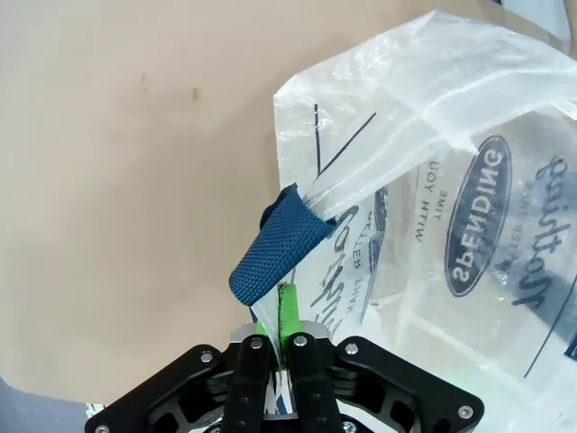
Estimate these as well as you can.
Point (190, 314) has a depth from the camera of 35 cm.
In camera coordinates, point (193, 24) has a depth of 28 cm.
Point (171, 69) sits 29 cm from the camera.
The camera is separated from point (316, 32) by 30 cm.
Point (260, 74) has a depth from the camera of 31 cm.
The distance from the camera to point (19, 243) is 29 cm.
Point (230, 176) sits 33 cm from the camera.
